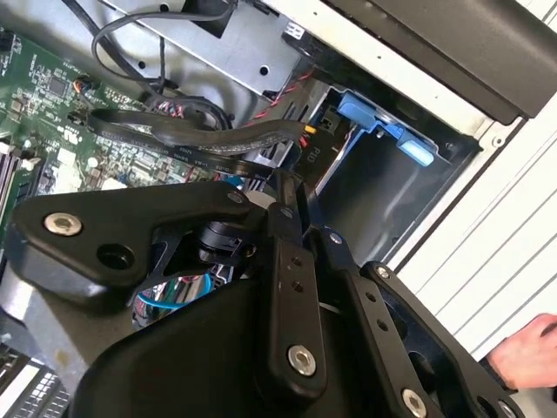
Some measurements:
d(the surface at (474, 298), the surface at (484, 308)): 2.1 cm
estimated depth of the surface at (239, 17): 18.4 cm
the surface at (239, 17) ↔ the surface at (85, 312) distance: 17.1 cm
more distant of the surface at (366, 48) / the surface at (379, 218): the surface at (379, 218)
